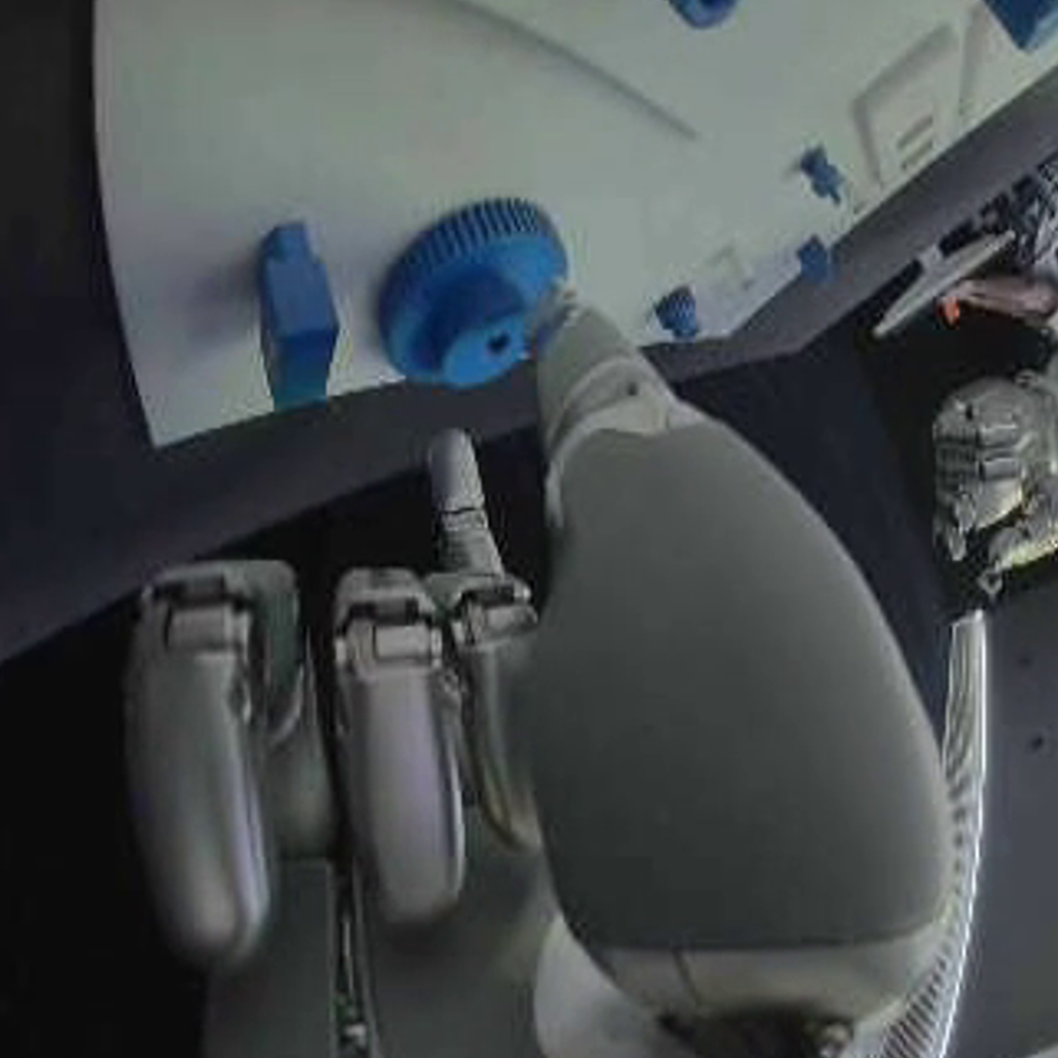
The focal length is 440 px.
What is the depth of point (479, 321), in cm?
11.5
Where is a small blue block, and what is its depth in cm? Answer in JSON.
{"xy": [298, 308], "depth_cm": 7.3}
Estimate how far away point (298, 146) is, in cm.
6.3
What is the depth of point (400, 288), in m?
0.107
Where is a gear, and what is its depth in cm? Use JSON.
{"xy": [476, 291], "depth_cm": 11.3}
